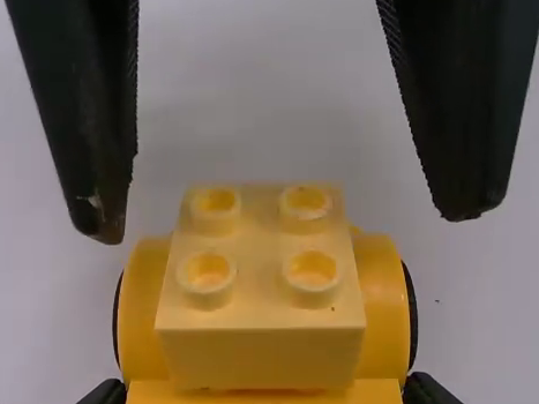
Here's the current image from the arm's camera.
Figure out the distance from the fingertips to the pale yellow studded block seen at column 261, row 311.
Answer: 3.2 cm
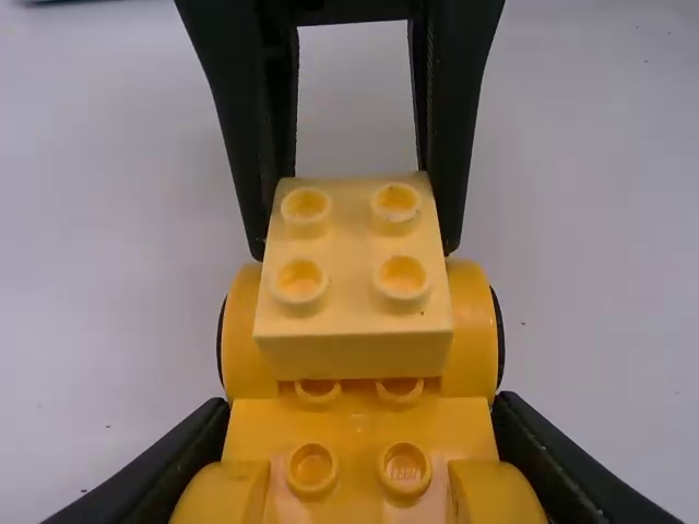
Figure out the distance from the fingertips to the yellow block seen at column 355, row 305.
Answer: 3.6 cm
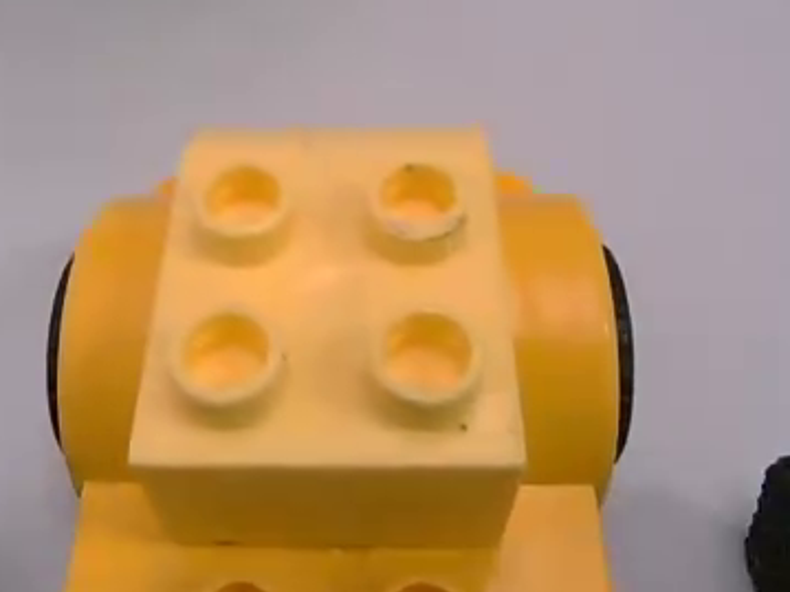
Figure out the distance from the fingertips to the pale-yellow block seen at column 344, row 412.
Answer: 3.0 cm
